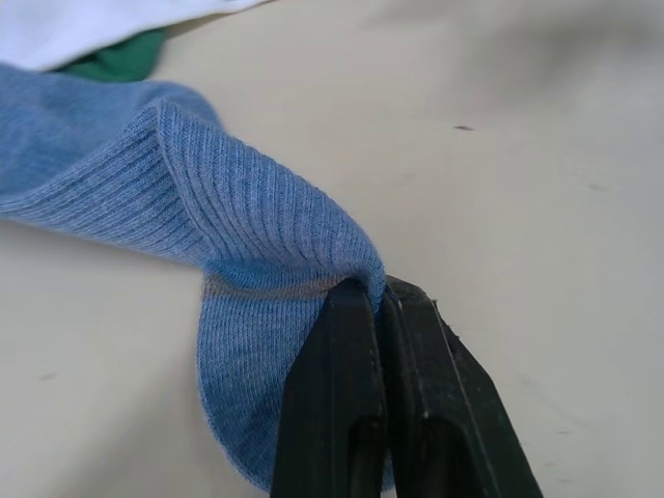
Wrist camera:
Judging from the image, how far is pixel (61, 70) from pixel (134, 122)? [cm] 12.7 centimetres
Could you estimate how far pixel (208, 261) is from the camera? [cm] 10.4 centimetres
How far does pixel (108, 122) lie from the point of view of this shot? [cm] 13.7 centimetres
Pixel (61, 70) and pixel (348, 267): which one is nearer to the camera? Pixel (348, 267)
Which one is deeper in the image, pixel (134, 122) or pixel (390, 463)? Pixel (134, 122)
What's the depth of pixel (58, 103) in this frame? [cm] 14.4 centimetres
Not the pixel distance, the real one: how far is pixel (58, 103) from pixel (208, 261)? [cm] 9.4 centimetres
